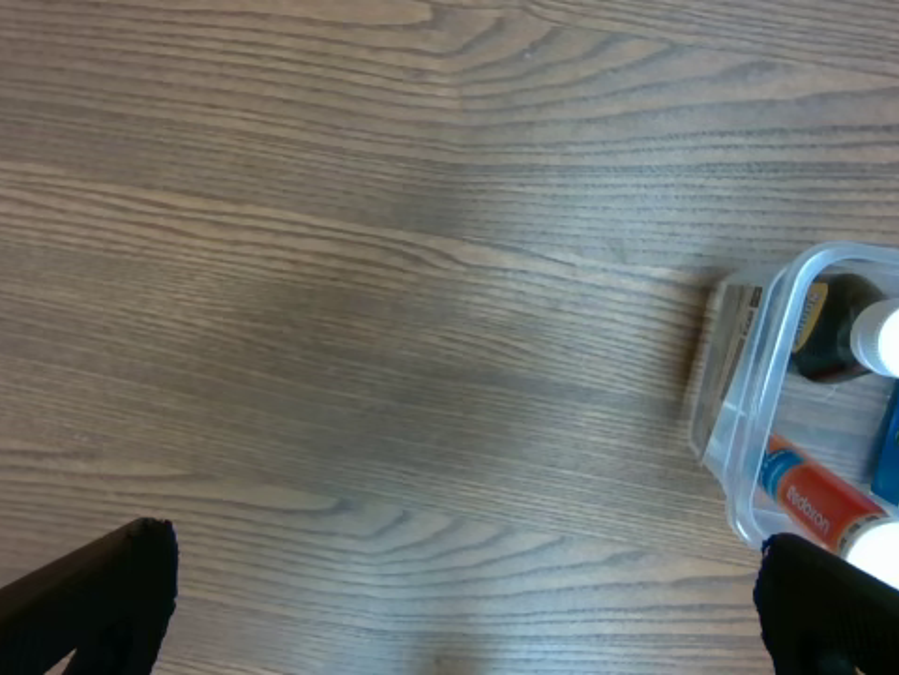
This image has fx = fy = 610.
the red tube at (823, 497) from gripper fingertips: 211 millimeters.
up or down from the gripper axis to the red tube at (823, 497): Down.
